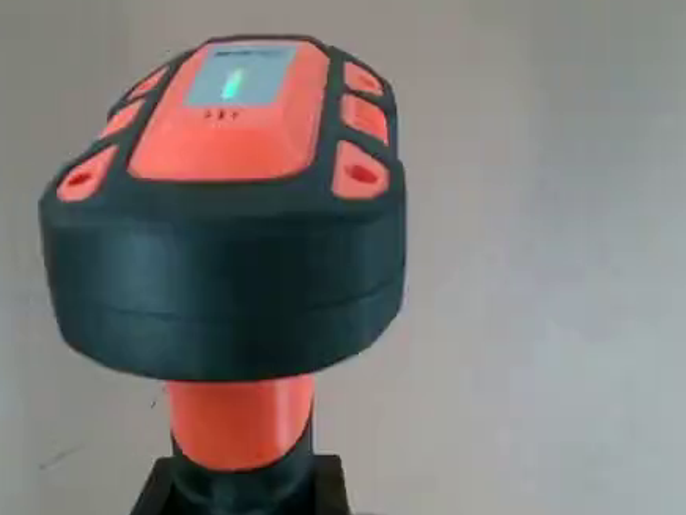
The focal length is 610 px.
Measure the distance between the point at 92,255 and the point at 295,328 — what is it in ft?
0.110

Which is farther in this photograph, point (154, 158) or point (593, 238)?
point (593, 238)

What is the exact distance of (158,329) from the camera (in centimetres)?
9.3

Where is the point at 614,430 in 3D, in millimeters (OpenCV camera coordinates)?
(164, 105, 383)

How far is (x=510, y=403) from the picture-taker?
374mm

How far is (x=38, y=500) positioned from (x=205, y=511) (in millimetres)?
302

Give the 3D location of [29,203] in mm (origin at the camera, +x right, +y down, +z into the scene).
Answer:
(-176, -30, 327)

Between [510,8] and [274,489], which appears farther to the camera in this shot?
[510,8]

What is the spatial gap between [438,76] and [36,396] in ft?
0.970

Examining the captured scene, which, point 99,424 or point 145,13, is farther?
point 99,424

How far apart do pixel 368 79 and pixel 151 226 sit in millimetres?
76

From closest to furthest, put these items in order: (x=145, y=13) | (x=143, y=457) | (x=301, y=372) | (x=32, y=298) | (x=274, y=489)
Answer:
(x=301, y=372) < (x=274, y=489) < (x=145, y=13) < (x=32, y=298) < (x=143, y=457)

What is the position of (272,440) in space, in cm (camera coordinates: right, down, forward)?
(-1.4, 3.6, 11.9)

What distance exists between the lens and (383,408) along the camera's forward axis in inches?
14.45

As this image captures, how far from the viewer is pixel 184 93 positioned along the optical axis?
0.399 ft

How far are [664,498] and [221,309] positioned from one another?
399 millimetres

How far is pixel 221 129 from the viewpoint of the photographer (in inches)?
4.21

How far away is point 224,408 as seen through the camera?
0.113 meters

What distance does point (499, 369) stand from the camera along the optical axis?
37.0 cm

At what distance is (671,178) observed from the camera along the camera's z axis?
35.8 centimetres

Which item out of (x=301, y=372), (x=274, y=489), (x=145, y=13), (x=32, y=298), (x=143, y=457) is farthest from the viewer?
(x=143, y=457)

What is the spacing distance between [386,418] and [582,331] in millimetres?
126

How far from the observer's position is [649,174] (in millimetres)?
357
